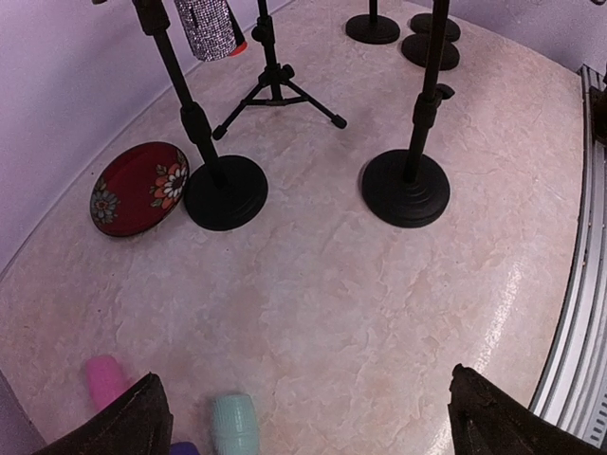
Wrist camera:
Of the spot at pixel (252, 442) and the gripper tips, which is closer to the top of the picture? The gripper tips are nearer the top of the picture than the spot at pixel (252, 442).
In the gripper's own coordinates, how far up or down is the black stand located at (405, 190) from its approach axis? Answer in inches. The up/down offset of the black stand located at (405, 190) from the tool axis, in the gripper's frame, is 1.7 inches down.
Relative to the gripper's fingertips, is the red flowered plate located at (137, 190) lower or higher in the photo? The red flowered plate located at (137, 190) is higher in the photo.
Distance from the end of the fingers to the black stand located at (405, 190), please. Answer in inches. 13.2 inches away.
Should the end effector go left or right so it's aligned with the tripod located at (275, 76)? The tripod located at (275, 76)? left.
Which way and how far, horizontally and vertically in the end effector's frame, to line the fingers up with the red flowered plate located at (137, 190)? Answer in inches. It's 9.2 inches left and 2.2 inches down in the gripper's frame.
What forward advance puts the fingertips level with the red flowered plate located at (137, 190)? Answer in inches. 13.8 inches from the fingertips.
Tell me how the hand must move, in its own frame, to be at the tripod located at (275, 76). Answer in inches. The TCP reaches the tripod located at (275, 76) after a tool-frame translation of 1.5 inches left, 3.4 inches up and 16.5 inches forward.
